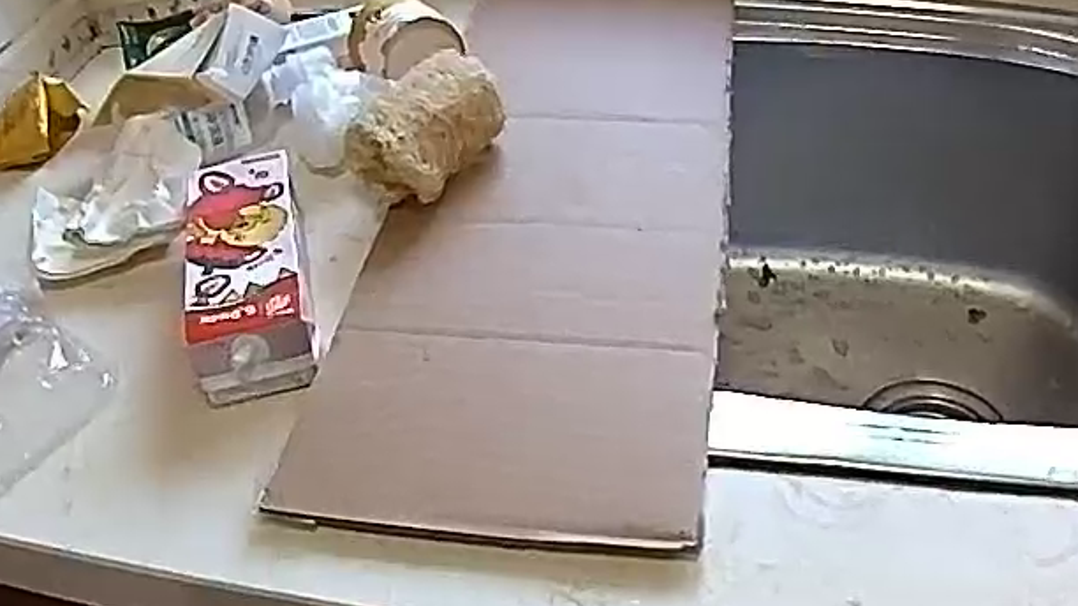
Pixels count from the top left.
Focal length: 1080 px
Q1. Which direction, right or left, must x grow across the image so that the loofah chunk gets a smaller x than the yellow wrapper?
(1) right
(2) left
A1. 2

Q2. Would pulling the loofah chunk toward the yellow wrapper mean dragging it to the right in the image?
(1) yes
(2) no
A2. 2

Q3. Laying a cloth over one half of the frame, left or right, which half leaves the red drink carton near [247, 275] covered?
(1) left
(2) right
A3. 1

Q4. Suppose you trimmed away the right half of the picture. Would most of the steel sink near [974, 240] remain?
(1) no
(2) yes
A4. 1

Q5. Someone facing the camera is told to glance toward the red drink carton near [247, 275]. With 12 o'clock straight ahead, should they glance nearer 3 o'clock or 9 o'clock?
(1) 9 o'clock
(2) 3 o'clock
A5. 2

